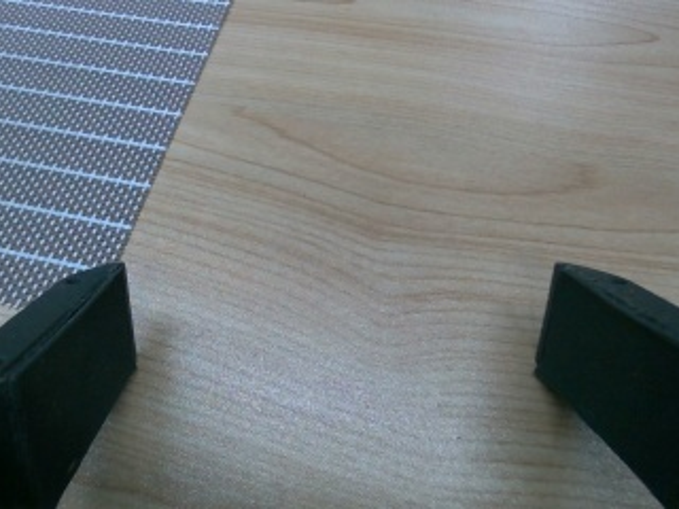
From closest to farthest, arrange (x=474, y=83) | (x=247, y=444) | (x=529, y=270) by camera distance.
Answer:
(x=247, y=444)
(x=529, y=270)
(x=474, y=83)

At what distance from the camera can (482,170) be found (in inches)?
5.01

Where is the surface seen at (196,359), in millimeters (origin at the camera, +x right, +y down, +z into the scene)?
(-31, 23, 97)

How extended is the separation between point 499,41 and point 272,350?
123 mm

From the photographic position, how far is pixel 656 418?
0.07 meters

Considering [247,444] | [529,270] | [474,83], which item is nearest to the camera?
[247,444]

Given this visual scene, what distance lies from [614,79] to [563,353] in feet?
0.35

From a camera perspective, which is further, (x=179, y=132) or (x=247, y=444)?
(x=179, y=132)

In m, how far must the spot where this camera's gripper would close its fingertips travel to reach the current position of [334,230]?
0.01

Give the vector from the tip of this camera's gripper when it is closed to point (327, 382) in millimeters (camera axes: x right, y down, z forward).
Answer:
(-1, 21, -15)

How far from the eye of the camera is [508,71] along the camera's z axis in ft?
0.48

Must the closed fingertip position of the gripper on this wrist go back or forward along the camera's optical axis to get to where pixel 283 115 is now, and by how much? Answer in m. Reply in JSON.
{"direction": "forward", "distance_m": 0.018}

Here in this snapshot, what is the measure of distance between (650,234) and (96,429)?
132 mm

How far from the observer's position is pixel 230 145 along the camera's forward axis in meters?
0.12

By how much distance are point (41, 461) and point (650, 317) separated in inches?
3.37

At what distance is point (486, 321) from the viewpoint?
0.11 metres

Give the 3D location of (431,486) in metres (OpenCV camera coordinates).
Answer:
(0.017, 0.045, 0.090)

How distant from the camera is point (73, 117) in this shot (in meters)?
0.12

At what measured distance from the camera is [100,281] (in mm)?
74

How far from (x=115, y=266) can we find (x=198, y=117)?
6.4 cm

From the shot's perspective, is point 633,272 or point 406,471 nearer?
point 406,471

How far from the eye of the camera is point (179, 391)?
0.09 meters

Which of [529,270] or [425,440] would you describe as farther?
[529,270]

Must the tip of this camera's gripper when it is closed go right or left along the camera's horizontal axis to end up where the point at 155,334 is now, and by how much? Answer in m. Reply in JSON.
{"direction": "left", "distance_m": 0.039}

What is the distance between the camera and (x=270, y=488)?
8.7 cm

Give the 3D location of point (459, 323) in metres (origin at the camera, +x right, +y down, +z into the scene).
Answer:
(0.027, 0.015, 0.107)

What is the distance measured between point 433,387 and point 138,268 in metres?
0.07
